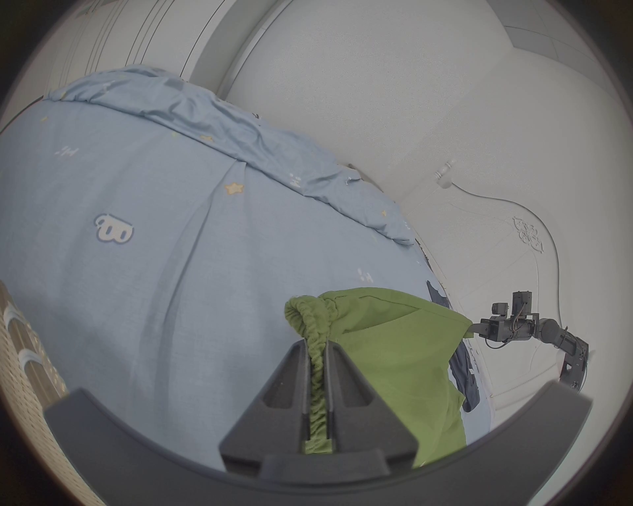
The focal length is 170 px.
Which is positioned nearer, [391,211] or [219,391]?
[219,391]

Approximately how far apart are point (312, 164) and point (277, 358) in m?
0.466

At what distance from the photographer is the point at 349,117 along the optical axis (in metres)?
1.115

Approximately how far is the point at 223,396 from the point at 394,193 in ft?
5.347

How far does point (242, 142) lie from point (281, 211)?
21.2 cm

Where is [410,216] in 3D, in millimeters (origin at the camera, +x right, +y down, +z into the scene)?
(679, -266, 1121)

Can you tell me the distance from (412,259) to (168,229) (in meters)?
0.820

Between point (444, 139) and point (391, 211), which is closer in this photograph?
point (391, 211)

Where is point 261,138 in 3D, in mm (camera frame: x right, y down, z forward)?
(-133, -280, 358)

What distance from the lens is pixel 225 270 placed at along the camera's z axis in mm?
174

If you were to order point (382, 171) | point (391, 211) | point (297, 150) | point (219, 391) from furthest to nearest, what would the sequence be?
point (382, 171) → point (391, 211) → point (297, 150) → point (219, 391)

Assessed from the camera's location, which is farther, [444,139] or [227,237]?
[444,139]

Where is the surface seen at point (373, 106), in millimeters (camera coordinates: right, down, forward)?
(451, -1158, 1052)

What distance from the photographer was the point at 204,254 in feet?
0.552

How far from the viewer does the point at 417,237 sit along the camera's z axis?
1.039 meters

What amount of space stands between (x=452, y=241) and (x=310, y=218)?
93.0 cm

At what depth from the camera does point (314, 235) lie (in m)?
0.327

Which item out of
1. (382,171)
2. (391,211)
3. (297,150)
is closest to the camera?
(297,150)

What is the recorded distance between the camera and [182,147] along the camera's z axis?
0.242m

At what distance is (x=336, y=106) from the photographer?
1044mm

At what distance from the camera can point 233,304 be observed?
0.517 ft

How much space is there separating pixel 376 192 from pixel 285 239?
57.9 centimetres

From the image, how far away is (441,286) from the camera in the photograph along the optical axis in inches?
29.52
